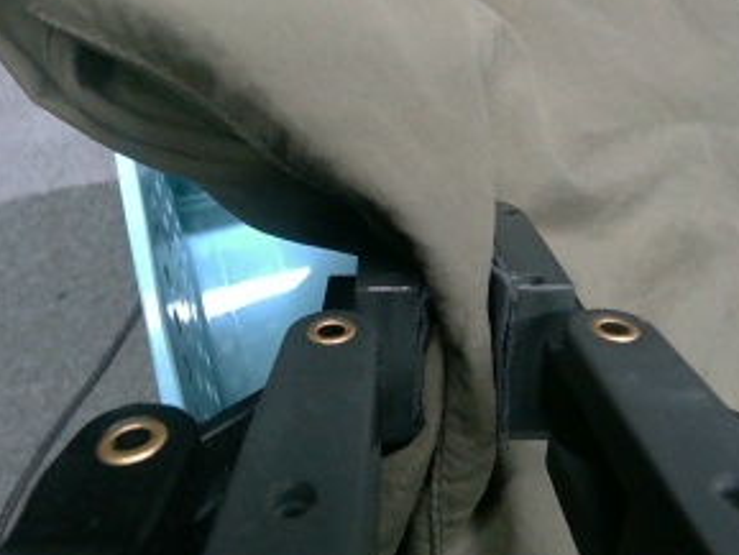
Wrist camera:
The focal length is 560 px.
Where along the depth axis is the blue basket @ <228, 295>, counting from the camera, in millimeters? 247 mm
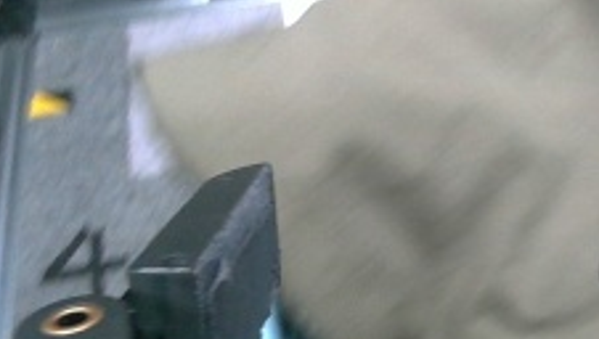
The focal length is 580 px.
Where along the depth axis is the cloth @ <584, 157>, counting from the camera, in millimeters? 260 mm
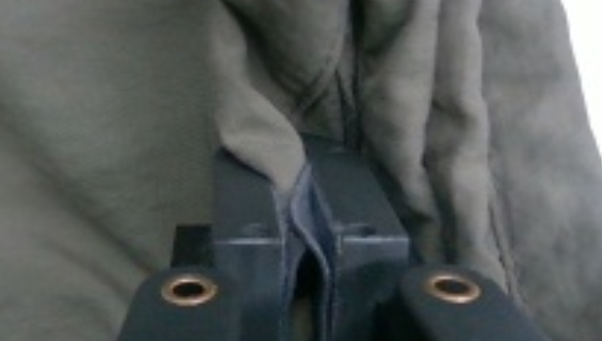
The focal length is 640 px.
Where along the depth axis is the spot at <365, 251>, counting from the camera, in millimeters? 85 mm
